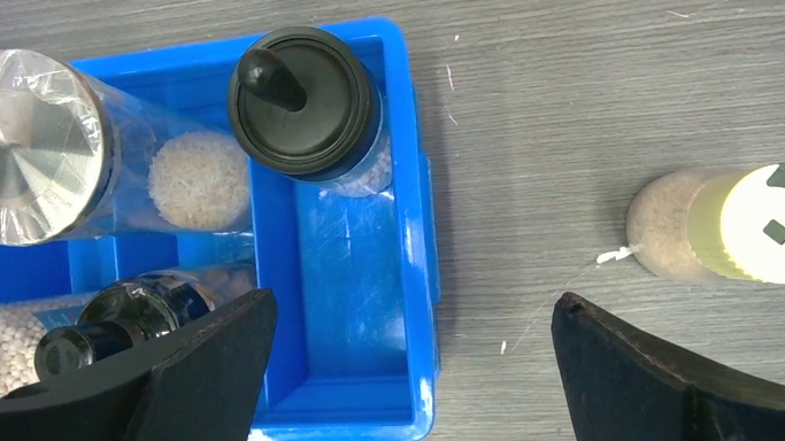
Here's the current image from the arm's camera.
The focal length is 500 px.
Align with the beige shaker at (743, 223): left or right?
Right.
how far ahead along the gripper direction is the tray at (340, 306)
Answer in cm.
Approx. 9.0 centimeters.
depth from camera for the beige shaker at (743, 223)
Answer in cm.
Approx. 19.0 centimeters.
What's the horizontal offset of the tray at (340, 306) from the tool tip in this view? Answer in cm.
Left by 4.6 centimeters.
